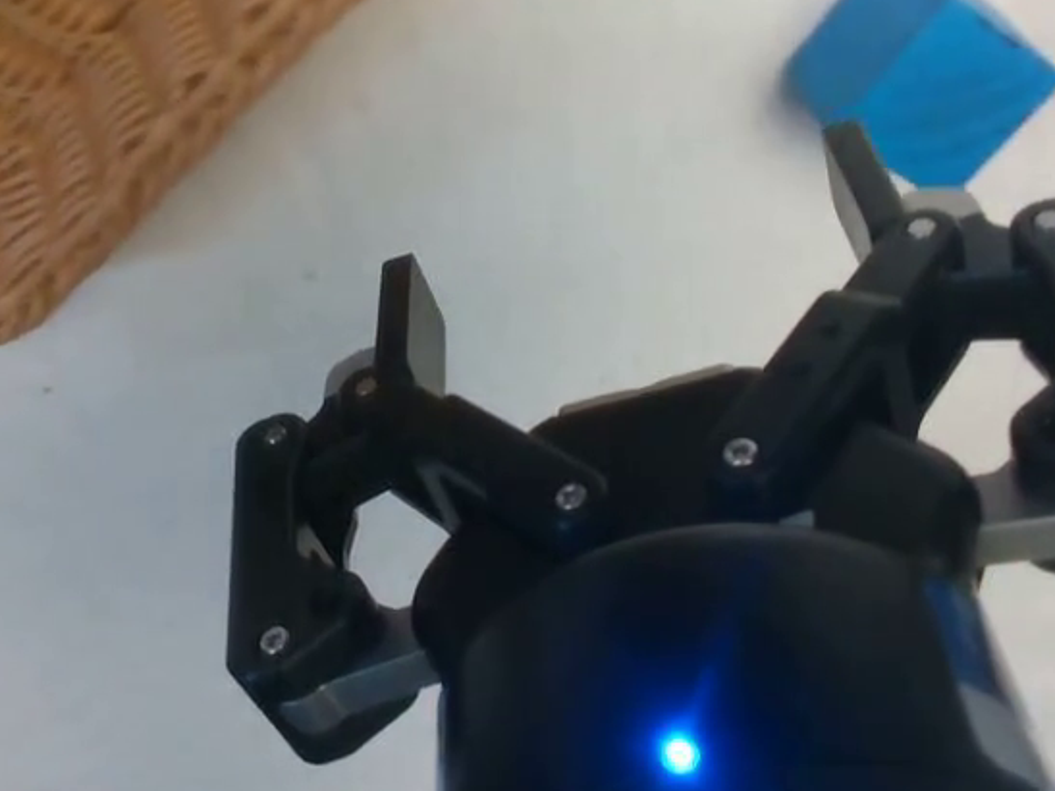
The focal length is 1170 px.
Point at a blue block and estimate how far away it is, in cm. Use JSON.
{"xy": [928, 64], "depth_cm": 33.1}
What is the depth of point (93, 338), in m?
0.436
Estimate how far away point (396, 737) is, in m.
0.598
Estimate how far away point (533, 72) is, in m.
0.380
